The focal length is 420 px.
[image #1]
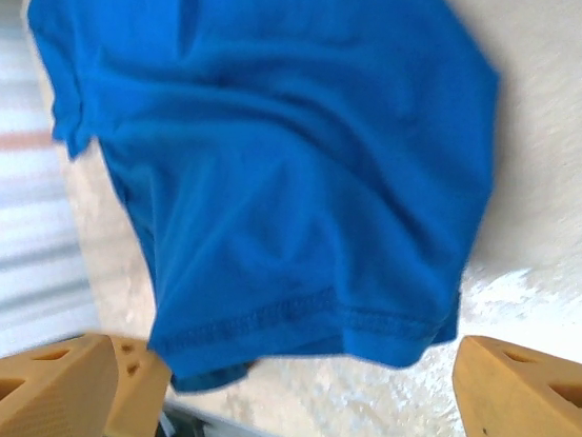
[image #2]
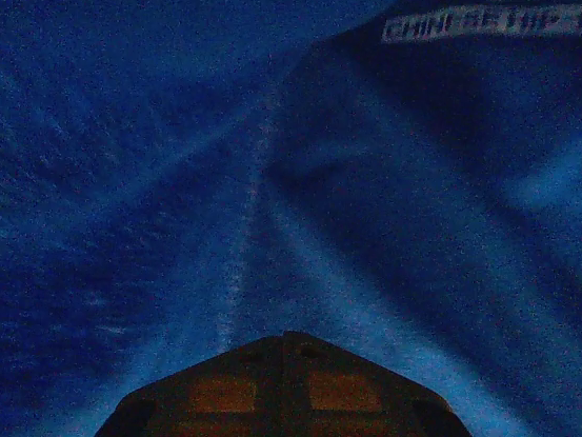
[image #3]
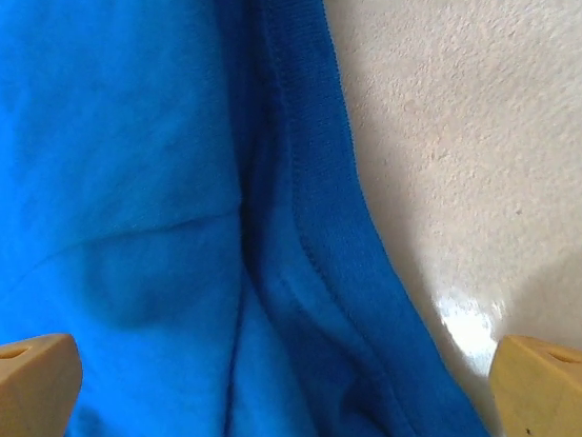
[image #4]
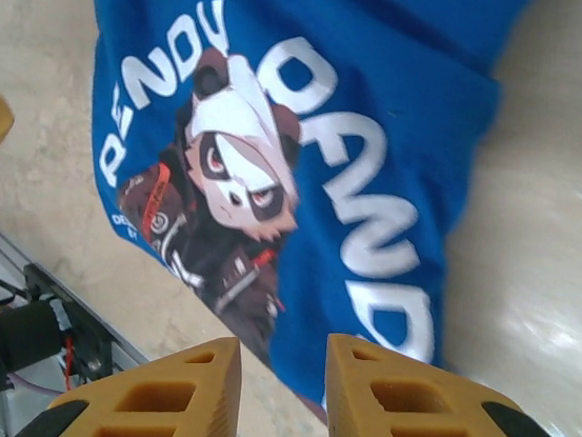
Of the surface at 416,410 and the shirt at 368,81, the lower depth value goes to the surface at 416,410.
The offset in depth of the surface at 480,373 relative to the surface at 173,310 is -5.7 inches.
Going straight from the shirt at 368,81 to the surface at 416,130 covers 0.8 inches.
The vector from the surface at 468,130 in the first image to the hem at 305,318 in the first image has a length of 4.0 inches.
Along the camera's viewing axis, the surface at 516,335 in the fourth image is 6.1 inches out.
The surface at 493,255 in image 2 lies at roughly 5.5 inches from the camera.
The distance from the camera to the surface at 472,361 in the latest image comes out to 6.7 inches.
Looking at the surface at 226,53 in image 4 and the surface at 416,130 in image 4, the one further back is the surface at 226,53 in image 4.
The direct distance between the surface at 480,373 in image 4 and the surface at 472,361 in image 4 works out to 0.2 inches.
